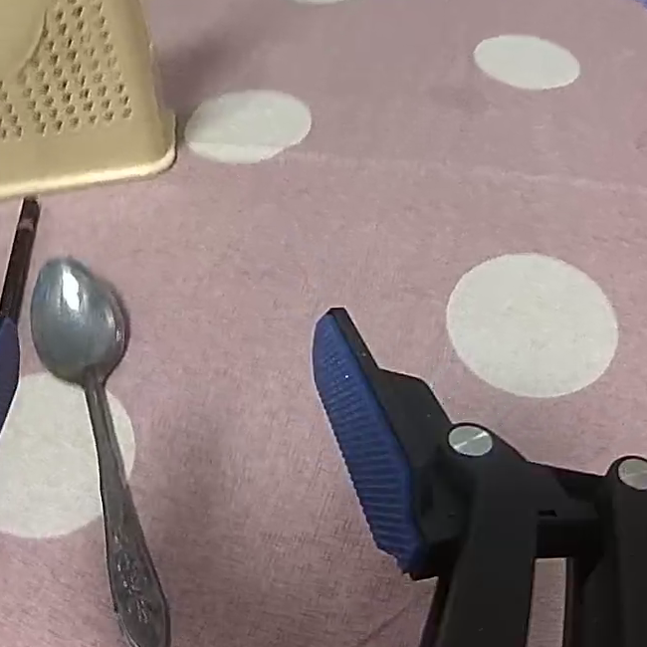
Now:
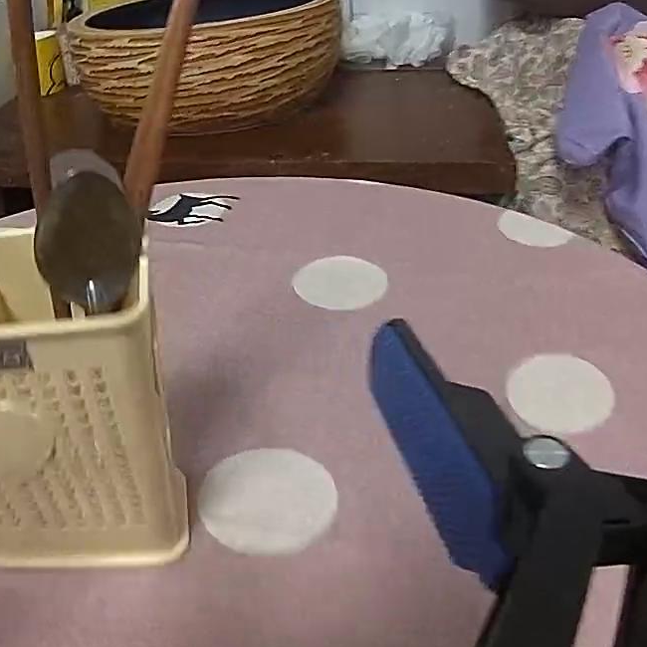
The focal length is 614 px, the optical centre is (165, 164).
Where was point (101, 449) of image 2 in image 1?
[83, 20]
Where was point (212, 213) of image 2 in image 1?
out of view
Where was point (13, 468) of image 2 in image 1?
[10, 51]
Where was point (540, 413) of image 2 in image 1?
[506, 71]
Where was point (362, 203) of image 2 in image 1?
out of view
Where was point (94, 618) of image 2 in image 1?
[85, 223]
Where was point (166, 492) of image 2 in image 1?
[146, 81]
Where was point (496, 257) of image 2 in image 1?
out of view
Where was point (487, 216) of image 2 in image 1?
out of view
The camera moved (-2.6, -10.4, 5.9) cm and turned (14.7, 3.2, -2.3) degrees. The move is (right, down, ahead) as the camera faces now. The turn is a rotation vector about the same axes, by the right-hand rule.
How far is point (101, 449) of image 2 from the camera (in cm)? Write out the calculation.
Same point in image 1: (83, 20)
Lens distortion: too large to triangulate
Depth ~ 21.3 cm
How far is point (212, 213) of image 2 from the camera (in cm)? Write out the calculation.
Same point in image 1: out of view, so can't triangulate
Depth ~ 57.9 cm
